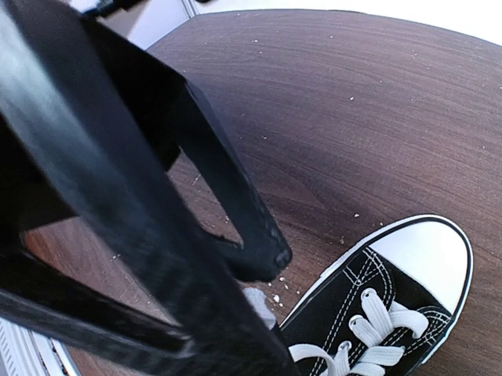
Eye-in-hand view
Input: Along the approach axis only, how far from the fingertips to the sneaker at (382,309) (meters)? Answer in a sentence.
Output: The sneaker at (382,309) lies ahead of the gripper tips, along the gripper axis, by 0.022 meters.
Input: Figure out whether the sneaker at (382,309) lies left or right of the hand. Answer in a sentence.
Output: The lateral correction needed for the sneaker at (382,309) is to the right.
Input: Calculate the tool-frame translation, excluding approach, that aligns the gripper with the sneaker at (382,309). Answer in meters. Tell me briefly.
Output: Move 0.067 meters to the right and 0.022 meters down.
